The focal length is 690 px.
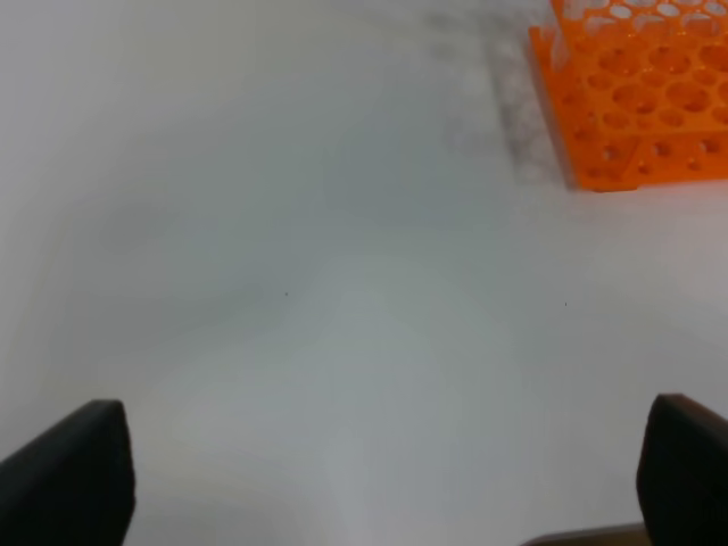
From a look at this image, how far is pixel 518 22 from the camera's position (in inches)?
23.69

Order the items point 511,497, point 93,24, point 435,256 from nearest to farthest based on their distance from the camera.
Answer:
point 511,497
point 435,256
point 93,24

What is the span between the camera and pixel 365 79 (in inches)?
21.69

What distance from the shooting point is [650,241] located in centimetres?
46.4

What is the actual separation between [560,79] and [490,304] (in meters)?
0.208

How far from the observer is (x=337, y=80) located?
549 millimetres

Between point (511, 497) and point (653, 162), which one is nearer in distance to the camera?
point (511, 497)

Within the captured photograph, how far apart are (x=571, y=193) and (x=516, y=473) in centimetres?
21.1

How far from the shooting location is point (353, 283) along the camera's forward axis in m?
0.435

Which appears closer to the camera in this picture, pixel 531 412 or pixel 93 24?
pixel 531 412

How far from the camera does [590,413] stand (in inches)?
15.40

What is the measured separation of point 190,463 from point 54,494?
285 mm

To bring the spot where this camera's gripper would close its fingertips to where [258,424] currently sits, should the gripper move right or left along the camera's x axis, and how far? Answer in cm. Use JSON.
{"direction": "left", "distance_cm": 6.5}

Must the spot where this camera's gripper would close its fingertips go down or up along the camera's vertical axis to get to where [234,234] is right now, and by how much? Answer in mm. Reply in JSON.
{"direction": "up", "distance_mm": 58}

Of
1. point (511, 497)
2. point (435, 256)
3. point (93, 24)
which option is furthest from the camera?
point (93, 24)

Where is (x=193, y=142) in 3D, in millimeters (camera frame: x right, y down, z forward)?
(-128, -97, 502)

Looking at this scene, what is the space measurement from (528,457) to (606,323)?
0.344 ft

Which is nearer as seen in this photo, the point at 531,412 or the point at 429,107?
the point at 531,412

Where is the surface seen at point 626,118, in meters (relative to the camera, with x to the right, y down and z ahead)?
(0.171, -0.106, 0.466)

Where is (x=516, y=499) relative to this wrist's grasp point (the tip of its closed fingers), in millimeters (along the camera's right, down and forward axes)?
(73, 86, 237)

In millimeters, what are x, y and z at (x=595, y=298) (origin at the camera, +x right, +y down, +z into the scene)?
(142, 14, 436)

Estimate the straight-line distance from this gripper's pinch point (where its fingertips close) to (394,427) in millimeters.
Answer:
263

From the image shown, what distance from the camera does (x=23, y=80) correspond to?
1.738 ft

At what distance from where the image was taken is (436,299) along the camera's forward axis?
0.431m

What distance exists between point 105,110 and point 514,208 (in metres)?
0.308

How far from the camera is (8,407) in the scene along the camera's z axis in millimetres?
377

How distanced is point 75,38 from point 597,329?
460 mm
